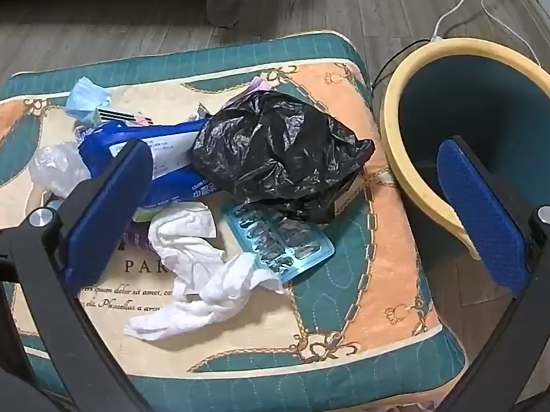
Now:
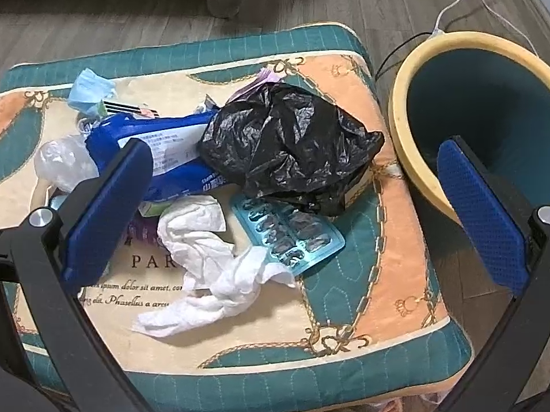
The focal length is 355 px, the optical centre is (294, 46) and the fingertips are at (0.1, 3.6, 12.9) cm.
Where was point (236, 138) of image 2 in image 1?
[226, 145]
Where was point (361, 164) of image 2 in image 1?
[350, 172]
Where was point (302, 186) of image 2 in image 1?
[290, 193]
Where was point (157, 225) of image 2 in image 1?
[148, 230]
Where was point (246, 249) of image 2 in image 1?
[236, 255]
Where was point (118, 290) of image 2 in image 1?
[111, 294]
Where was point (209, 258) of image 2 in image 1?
[198, 263]
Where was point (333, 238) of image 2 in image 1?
[323, 245]
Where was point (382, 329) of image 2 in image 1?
[372, 337]
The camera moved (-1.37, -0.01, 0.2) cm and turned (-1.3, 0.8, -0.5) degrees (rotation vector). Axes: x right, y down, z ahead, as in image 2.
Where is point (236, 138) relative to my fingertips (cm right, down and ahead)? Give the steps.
In image 1: (226, 145)
Lens distortion: small
With the camera's turn undone = (226, 145) rotated by (1.3, -0.8, 0.5) degrees = (220, 136)
Parallax in x = 220 - 236 = -16 px
Pixels from centre = 220 - 294 = -74 px
Depth = (focal length * move right - pixels from centre * move ahead) / parallax = (355 * (-1.37) - (-74) * 0.2) / (-16) = (-486.35 - (-14.8)) / (-16) = -471.55 / (-16) = 29.5 cm
Right of the camera ≈ -5.0 cm
Down from the camera ≈ 7.9 cm
From the fingertips = (right, down, depth) - fingertips = (-5.0, 7.9, 29.5) - (0.1, 3.6, 12.9) = (-5.1, 4.3, 16.6) cm
Is that point where the fingertips would close? no
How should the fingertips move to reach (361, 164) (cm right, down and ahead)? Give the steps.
In image 1: (350, 172)
Lens distortion: small
With the camera's turn undone = (350, 172) rotated by (1.3, -0.8, 0.5) degrees = (343, 163)
Parallax in x = 343 - 361 = -18 px
Pixels from centre = 343 - 294 = 49 px
Depth = (focal length * move right - pixels from centre * move ahead) / parallax = (355 * (-1.37) - 49 * 0.2) / (-18) = (-486.35 - 9.8) / (-18) = -496.15 / (-18) = 27.6 cm
Right of the camera ≈ 5.4 cm
Down from the camera ≈ 9.8 cm
From the fingertips = (right, down, depth) - fingertips = (5.4, 9.8, 27.6) - (0.1, 3.6, 12.9) = (5.3, 6.2, 14.7) cm
Is that point where the fingertips would close? no
